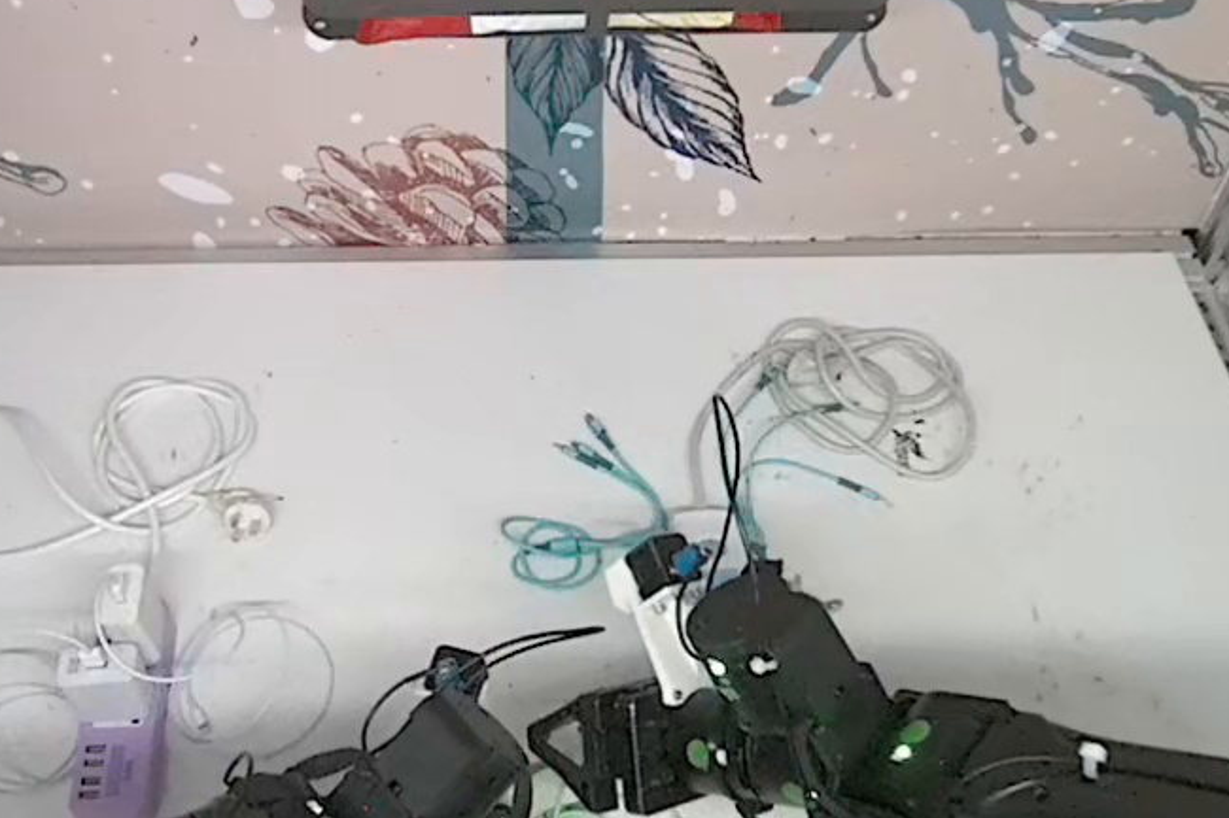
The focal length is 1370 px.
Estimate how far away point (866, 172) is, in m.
1.25
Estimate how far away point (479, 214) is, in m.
1.27
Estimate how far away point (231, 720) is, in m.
0.95
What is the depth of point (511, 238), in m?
1.29
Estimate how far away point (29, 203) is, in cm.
125.1
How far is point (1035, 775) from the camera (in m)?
0.59
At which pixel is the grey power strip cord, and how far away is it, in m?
(893, 397), 1.132 m
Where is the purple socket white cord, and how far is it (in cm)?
(173, 450), 110.3 cm
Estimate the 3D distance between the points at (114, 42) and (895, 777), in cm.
84.6
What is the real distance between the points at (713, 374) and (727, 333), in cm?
6.3
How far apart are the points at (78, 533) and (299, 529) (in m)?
0.17
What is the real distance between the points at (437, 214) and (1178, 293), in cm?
67.5
